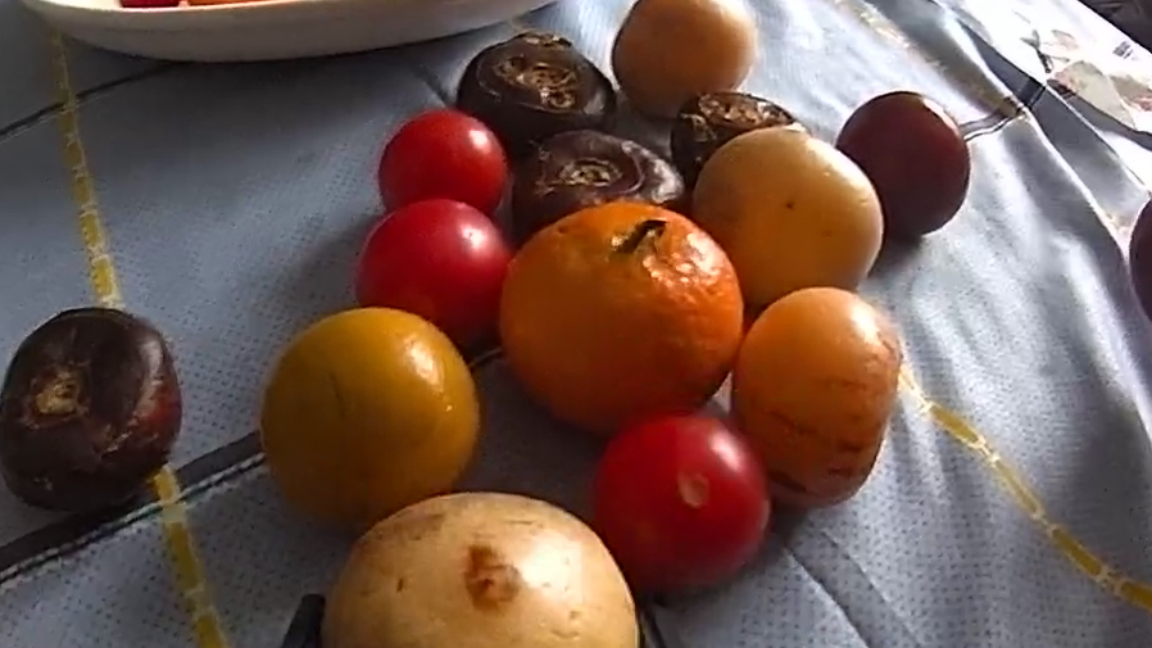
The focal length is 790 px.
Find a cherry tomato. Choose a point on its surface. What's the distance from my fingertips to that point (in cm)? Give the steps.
Where the fingertips would meet: at (478, 628), depth: about 13.1 cm
Cherry tomato: at (680, 494), depth: about 11.4 cm
Forward = object depth - fingertip depth = 11.4 - 13.1 = -1.7 cm
Right of the fingertips: about 3.0 cm
Down from the fingertips: about -2.4 cm
Distance = sqrt(forward^2 + right^2 + down^2) = sqrt((-1.7)^2 + 3.0^2 + (-2.4)^2) = 4.2 cm
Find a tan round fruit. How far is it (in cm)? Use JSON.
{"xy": [480, 639], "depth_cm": 9.3}
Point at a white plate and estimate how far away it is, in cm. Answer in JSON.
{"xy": [359, 1], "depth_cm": 19.0}
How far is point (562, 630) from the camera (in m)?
0.10
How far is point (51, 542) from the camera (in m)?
0.14
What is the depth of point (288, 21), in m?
0.19
